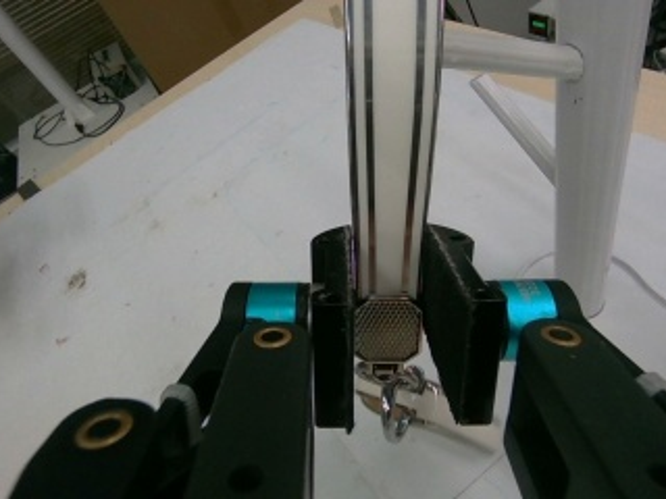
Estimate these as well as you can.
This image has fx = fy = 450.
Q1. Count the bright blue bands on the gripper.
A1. There are two bright blue bands on the gripper.

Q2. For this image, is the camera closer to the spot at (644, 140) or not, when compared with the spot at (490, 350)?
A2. No.

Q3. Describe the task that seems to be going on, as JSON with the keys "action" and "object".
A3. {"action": "gripping and holding above a table", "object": "white and silver striped strap with a metal clasp"}

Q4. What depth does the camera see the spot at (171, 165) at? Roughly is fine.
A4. 42 centimetres.

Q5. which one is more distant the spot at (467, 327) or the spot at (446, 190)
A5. The spot at (446, 190).

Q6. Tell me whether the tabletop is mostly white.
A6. Yes, mostly white.

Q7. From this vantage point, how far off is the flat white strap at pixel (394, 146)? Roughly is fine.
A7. 8 centimetres.

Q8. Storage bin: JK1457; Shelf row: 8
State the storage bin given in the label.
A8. The storage bin is JK1457.

